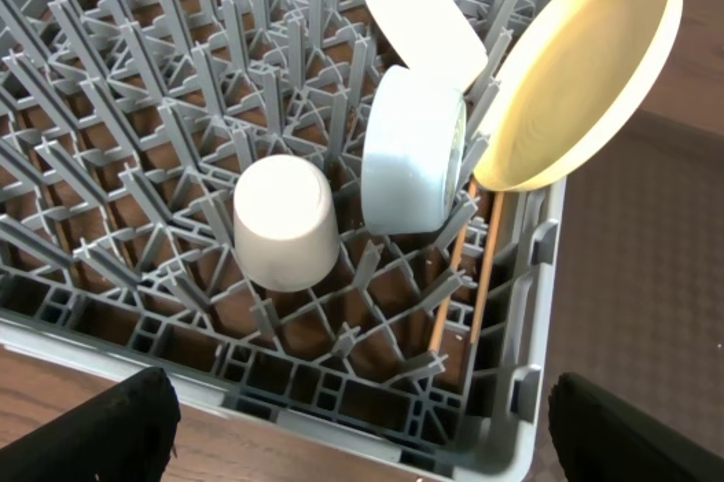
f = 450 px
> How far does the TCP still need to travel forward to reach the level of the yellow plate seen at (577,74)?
11.1 inches
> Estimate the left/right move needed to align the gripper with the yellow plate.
6.3 inches right
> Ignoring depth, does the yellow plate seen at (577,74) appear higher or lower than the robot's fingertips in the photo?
higher
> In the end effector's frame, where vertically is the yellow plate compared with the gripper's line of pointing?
1.3 inches up
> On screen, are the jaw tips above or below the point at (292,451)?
above
